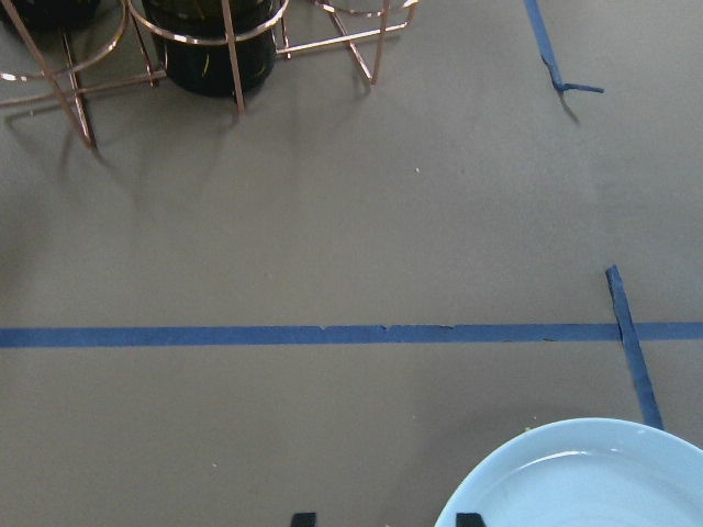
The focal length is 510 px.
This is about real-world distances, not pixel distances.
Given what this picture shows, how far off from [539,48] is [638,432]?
268 millimetres

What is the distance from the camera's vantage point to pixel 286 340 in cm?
25.5

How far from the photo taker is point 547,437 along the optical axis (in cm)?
23.4

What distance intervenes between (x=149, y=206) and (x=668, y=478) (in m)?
0.292

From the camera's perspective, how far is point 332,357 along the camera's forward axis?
254 mm

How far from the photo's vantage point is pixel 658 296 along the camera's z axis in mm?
291

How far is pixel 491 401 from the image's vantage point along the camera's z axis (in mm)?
254

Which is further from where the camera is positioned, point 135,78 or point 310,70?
point 310,70

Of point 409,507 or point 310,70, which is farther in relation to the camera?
point 310,70

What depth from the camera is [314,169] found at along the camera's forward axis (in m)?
0.300

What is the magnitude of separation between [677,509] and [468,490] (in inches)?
4.00

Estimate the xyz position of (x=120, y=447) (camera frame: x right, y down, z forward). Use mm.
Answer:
(-102, 80, 226)

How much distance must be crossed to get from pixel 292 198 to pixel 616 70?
10.19 inches

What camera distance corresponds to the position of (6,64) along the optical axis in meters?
0.305

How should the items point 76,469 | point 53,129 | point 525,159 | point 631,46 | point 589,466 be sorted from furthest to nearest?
point 631,46 → point 525,159 → point 53,129 → point 589,466 → point 76,469

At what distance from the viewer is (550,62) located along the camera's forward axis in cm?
36.2

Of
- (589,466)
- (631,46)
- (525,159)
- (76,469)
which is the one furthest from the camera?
(631,46)

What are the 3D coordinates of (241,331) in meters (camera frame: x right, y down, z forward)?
(-0.055, 0.032, 0.254)

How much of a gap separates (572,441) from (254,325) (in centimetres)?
16.2

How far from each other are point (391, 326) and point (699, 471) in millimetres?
155

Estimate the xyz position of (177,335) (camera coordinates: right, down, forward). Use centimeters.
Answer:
(-8.5, 3.4, 25.0)

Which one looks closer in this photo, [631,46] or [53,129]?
[53,129]

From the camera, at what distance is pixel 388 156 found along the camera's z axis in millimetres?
311
